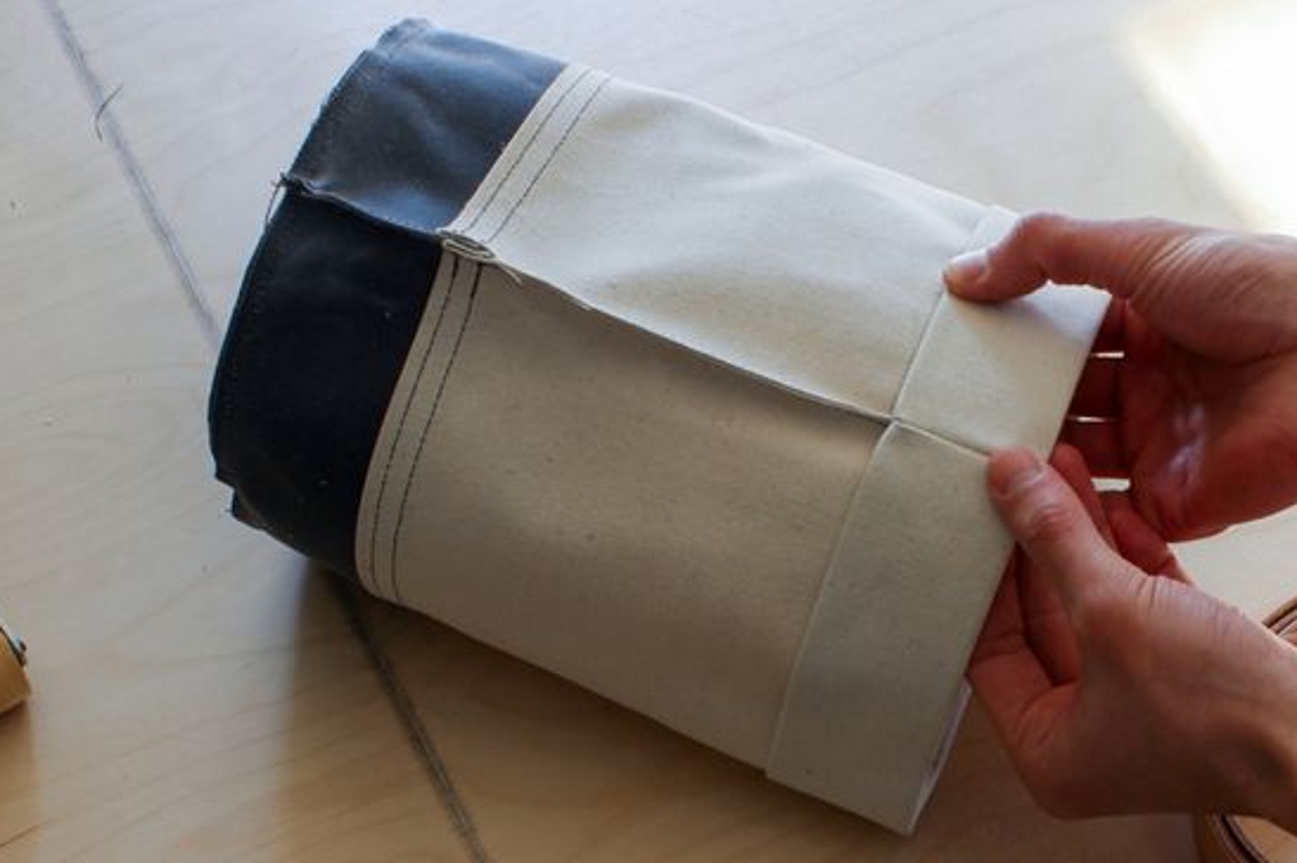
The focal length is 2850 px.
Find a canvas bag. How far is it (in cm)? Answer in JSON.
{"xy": [646, 399], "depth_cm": 83.2}
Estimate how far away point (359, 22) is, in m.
1.074
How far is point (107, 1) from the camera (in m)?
1.074
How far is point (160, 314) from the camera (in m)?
0.992
